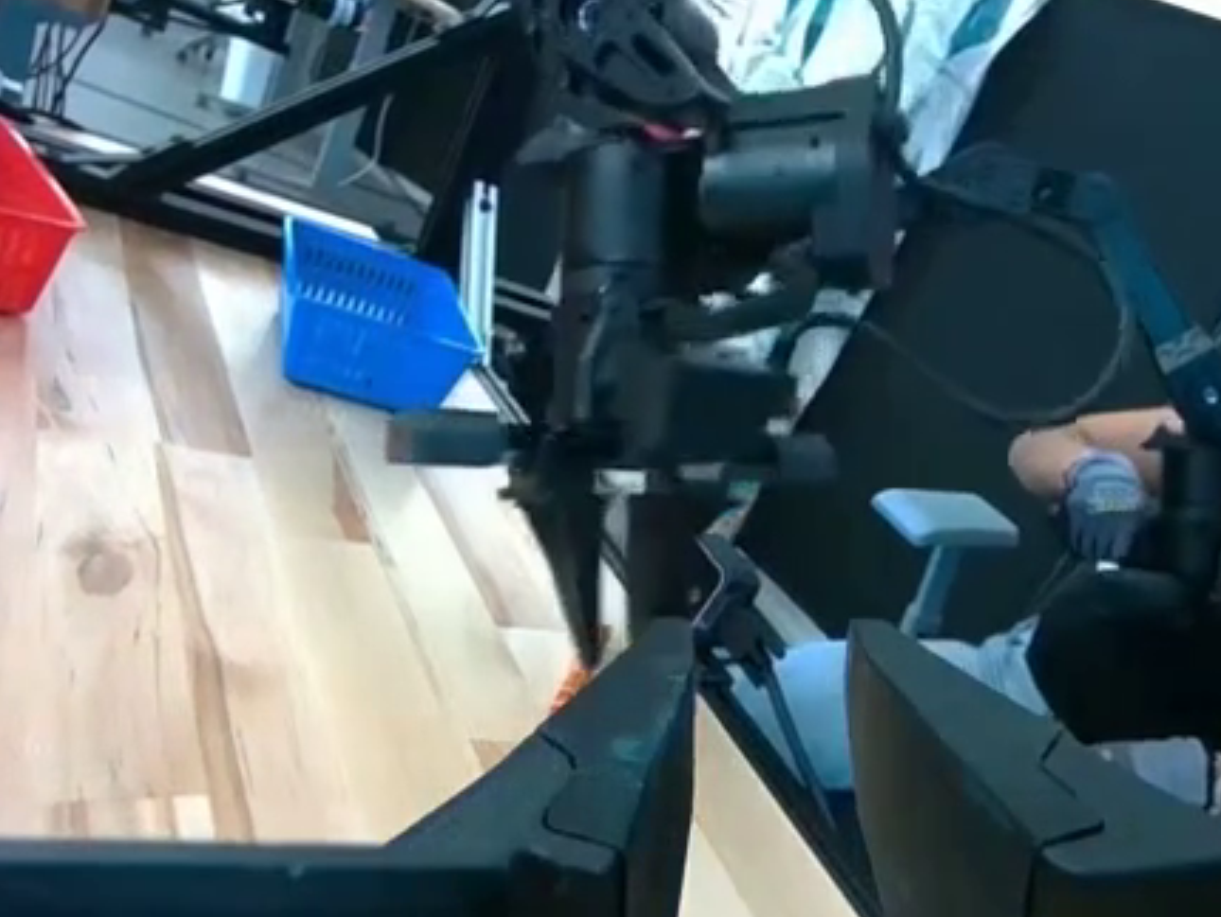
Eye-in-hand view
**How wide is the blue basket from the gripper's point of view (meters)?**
approx. 0.111 m

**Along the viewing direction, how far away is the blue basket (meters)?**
approx. 0.529 m

